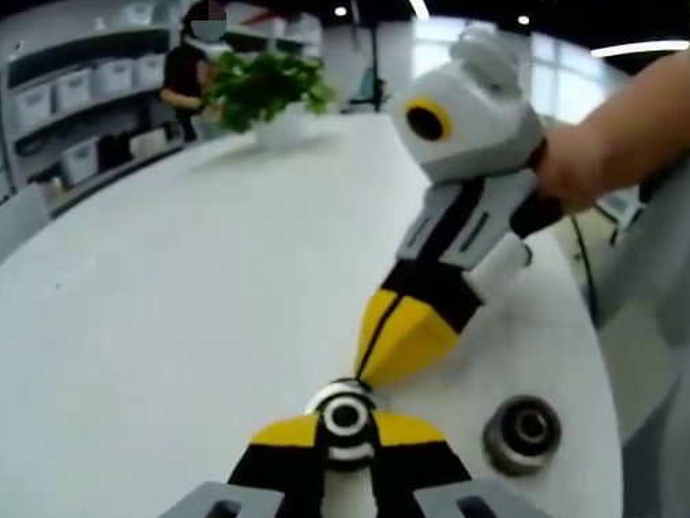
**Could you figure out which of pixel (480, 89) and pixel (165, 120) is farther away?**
Pixel (165, 120)

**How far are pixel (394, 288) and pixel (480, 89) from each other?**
Approximately 11.4 centimetres

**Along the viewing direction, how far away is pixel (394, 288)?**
Approximately 15.4 centimetres

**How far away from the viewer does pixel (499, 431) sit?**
Approximately 10.4 centimetres

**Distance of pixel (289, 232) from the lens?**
Approximately 31.1 centimetres

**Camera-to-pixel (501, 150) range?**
Approximately 12.2 centimetres

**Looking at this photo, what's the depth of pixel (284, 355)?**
Approximately 17.2 centimetres

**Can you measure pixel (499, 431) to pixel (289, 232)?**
Approximately 26.9 centimetres

